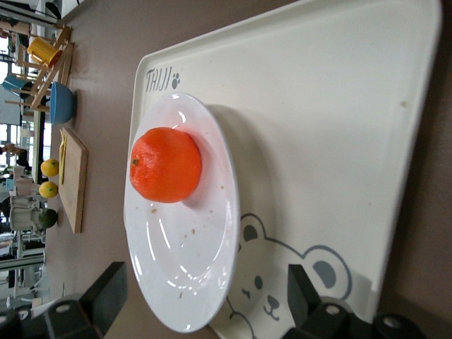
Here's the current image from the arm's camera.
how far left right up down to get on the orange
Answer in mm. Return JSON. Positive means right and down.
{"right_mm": -42, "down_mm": -55}

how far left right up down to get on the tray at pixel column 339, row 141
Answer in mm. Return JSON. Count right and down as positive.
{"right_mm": 79, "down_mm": -77}

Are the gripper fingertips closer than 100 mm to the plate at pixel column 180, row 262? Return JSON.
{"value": false}

